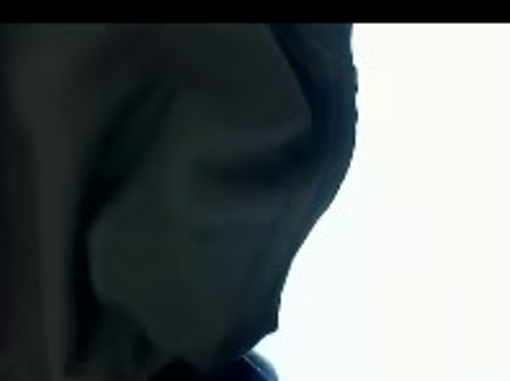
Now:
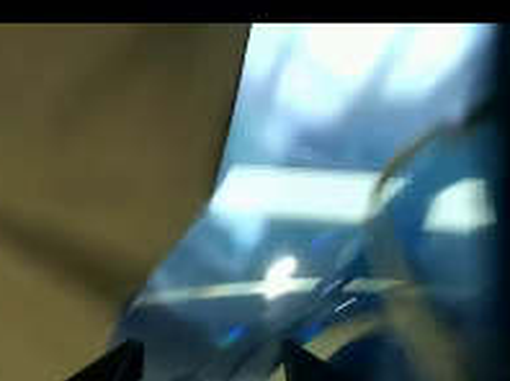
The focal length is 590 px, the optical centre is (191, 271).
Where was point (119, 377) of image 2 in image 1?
on the gripper
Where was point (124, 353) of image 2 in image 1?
on the gripper
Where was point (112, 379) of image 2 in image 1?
on the gripper
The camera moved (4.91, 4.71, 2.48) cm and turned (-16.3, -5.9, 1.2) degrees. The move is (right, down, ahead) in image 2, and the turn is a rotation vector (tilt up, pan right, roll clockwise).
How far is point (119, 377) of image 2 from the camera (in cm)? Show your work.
In image 1: it moves with the camera, so can't triangulate
Estimated depth ≈ 14.0 cm
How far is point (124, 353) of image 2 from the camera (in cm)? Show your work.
In image 1: it moves with the camera, so can't triangulate
Estimated depth ≈ 15.3 cm
